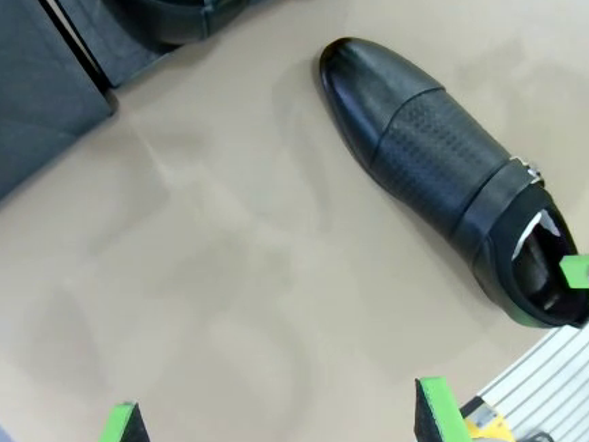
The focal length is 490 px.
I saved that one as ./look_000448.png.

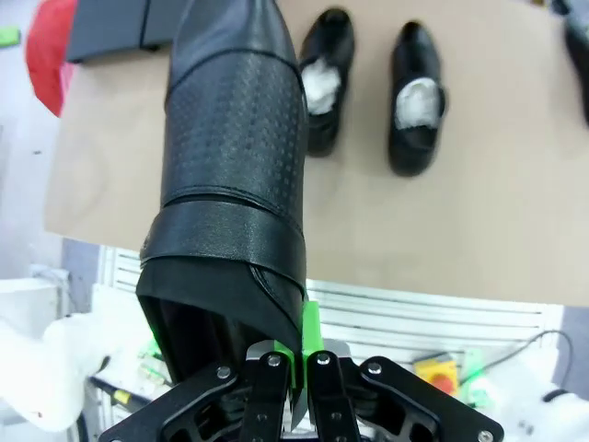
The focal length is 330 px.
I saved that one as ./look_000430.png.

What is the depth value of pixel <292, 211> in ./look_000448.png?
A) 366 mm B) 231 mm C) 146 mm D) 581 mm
A

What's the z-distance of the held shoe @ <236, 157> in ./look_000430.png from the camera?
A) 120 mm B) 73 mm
A

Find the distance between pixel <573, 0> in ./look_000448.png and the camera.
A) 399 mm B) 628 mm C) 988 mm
A

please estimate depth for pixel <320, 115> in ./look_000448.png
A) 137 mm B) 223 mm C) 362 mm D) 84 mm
C

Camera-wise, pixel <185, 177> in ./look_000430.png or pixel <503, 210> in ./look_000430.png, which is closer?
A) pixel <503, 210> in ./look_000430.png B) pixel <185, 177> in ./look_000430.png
B

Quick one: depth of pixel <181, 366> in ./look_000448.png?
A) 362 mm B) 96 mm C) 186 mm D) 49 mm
A

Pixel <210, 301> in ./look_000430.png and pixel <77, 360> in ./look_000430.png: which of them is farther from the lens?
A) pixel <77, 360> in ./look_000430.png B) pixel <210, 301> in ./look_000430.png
A

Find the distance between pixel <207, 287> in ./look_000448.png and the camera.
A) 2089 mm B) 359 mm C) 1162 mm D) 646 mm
B

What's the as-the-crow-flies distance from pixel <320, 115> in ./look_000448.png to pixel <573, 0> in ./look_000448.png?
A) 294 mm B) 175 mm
A

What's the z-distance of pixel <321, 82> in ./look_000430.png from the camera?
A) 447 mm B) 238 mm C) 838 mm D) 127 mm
A

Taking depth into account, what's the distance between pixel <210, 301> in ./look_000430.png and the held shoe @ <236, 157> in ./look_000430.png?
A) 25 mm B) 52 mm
B

